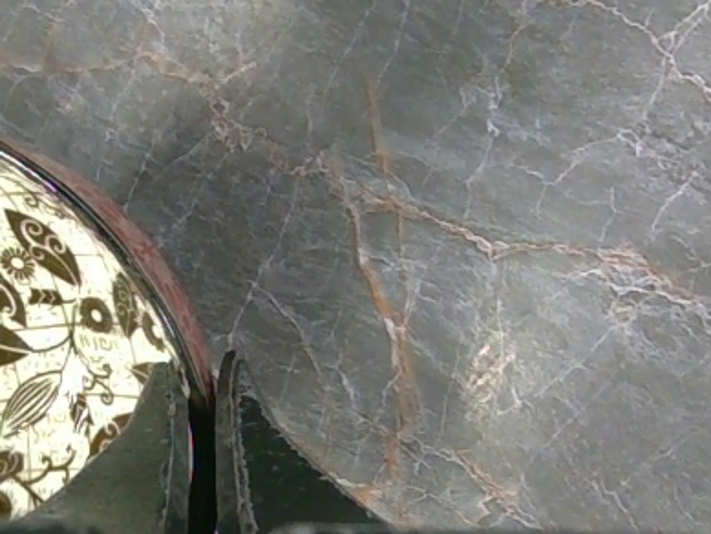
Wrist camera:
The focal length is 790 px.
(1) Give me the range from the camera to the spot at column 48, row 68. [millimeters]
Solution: 193
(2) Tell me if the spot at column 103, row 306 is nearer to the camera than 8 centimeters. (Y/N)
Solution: N
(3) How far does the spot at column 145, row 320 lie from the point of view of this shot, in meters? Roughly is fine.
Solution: 0.16
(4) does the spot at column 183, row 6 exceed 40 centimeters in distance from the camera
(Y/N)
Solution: N
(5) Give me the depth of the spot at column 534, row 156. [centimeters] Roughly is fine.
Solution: 19
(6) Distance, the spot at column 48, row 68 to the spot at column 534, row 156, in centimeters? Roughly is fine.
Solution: 12
